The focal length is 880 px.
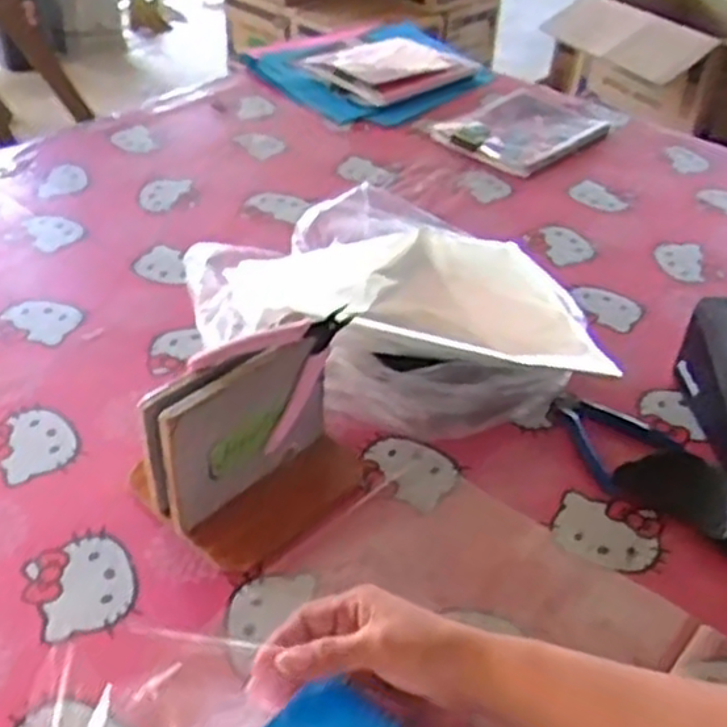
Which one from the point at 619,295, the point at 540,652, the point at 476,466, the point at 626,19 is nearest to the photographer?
the point at 540,652

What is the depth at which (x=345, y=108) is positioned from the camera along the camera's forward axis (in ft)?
4.095

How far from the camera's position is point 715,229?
103.8cm

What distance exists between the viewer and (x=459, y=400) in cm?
73.2

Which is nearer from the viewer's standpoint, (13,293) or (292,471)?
(292,471)

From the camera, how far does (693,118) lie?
212.4 cm

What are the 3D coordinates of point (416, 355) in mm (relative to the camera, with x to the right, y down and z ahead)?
(43, -7, 715)

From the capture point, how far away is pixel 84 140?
1.117 metres

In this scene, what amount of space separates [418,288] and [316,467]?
20.3 centimetres

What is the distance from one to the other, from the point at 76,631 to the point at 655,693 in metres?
0.361

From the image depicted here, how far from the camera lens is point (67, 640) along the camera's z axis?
0.575 meters

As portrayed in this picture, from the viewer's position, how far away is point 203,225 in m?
0.987

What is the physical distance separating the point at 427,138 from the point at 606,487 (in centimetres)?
64.3

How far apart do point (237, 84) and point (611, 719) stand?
42.68 inches

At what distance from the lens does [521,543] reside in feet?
2.197

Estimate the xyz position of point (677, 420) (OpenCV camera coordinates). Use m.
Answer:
(0.275, 0.049, 0.775)

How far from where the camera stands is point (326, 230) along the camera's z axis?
906mm

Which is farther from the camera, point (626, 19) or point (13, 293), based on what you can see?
point (626, 19)

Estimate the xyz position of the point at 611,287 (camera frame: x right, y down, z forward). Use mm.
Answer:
(259, -80, 918)

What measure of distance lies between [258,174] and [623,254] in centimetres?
45.4

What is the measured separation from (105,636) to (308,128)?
799 millimetres

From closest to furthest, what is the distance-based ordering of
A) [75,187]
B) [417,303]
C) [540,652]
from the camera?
[540,652] → [417,303] → [75,187]
